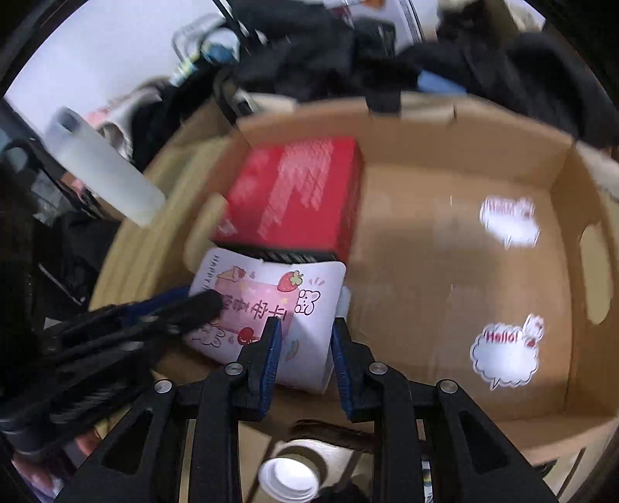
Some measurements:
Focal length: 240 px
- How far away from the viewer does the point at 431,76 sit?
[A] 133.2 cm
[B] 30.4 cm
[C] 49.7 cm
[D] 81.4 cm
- [B]
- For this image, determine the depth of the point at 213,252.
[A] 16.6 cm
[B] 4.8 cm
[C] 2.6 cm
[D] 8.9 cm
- [A]
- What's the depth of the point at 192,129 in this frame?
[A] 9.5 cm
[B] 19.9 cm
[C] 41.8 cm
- [C]
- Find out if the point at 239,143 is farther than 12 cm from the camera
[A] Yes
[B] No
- [A]
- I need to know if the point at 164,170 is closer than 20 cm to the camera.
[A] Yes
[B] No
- [B]
